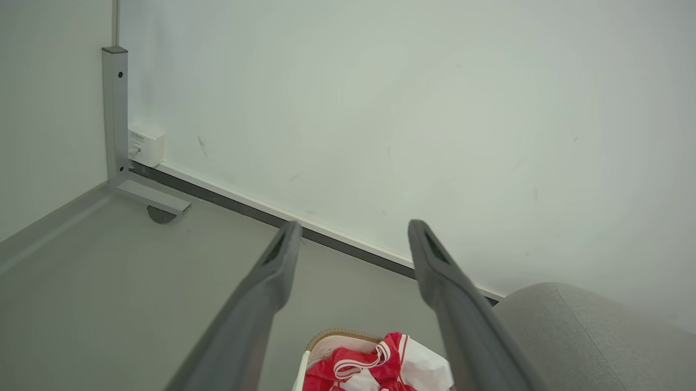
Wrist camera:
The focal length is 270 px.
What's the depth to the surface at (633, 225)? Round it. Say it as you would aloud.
Seventy-six centimetres.
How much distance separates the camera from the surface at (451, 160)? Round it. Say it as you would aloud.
Seventy centimetres.
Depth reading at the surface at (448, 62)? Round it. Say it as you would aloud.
Fifty-nine centimetres.
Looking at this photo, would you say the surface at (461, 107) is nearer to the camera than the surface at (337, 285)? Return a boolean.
True
